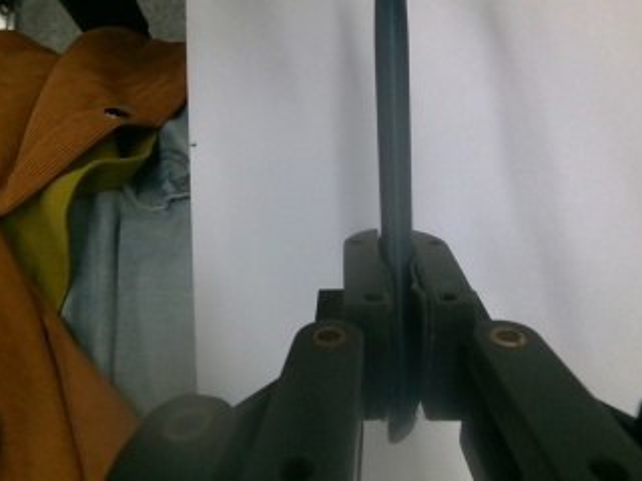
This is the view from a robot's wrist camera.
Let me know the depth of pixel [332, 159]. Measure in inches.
7.0 in.

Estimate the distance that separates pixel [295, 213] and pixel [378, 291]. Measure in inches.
3.9 in.

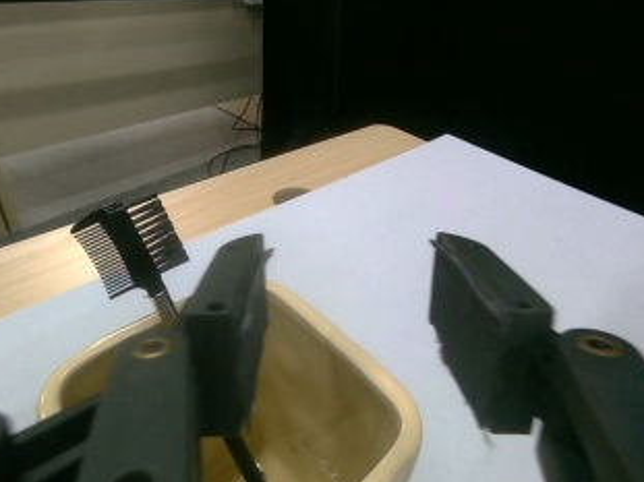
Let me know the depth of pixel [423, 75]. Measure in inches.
46.2 in.

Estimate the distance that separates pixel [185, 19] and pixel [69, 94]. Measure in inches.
16.7 in.

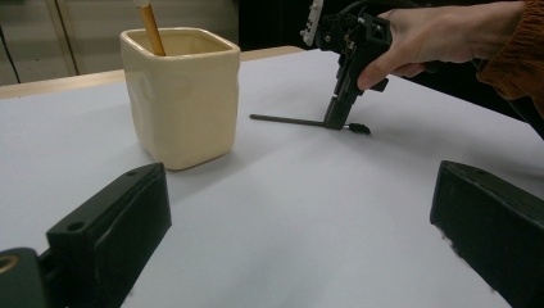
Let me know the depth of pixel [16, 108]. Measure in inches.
12.3 in.

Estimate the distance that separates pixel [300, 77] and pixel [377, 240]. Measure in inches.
13.9 in.

